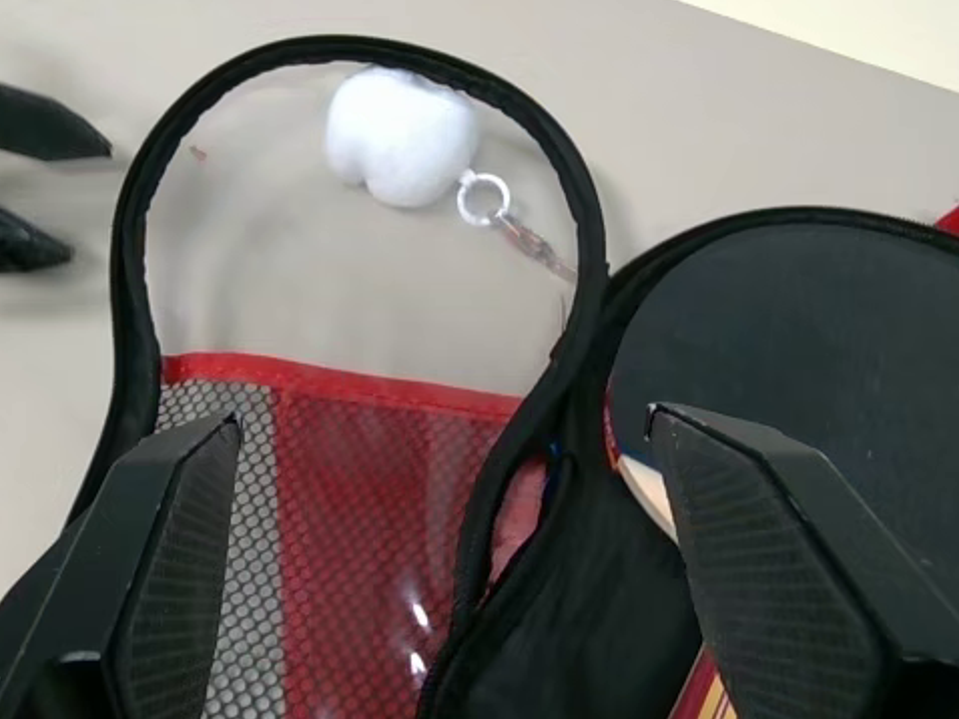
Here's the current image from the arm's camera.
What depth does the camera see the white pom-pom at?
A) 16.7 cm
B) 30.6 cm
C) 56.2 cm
B
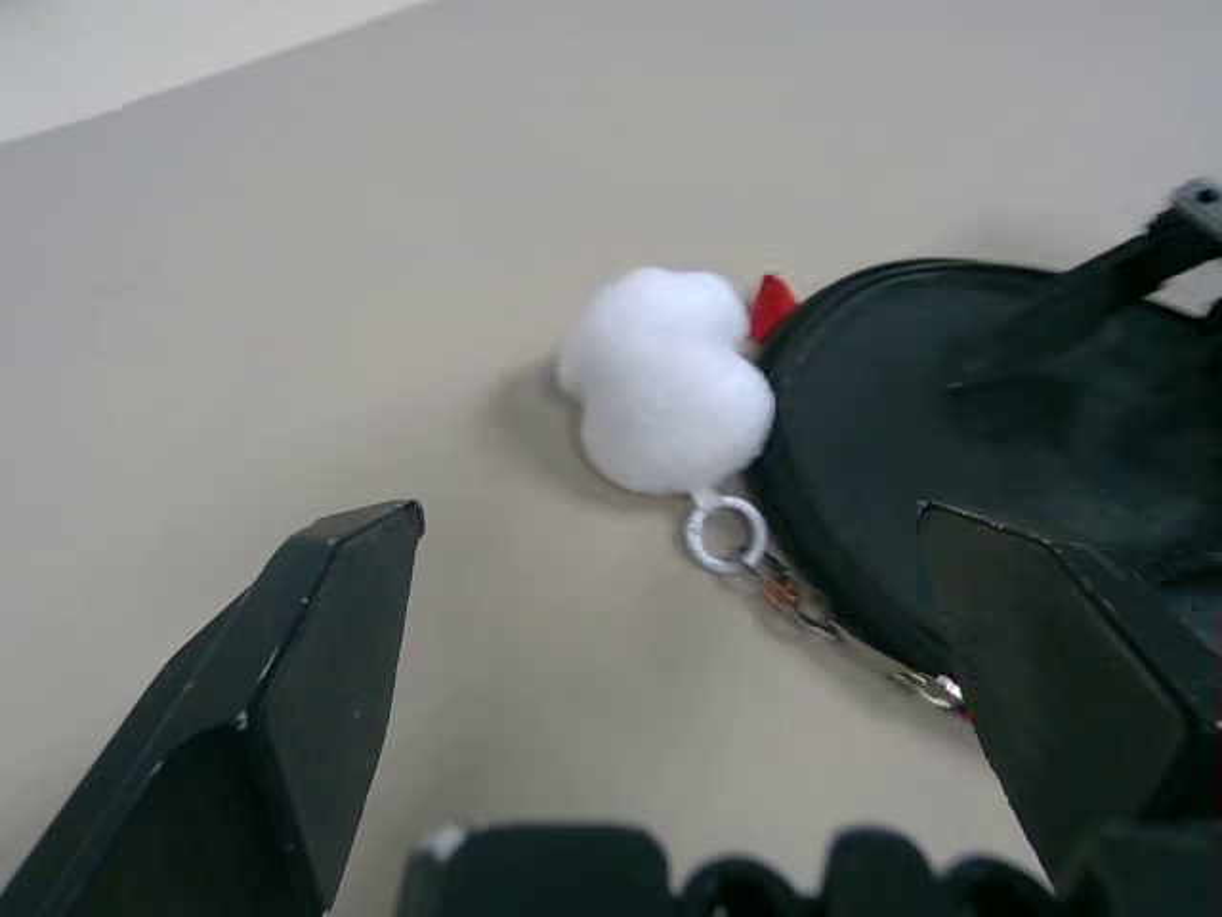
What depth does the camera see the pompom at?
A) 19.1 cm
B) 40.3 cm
A
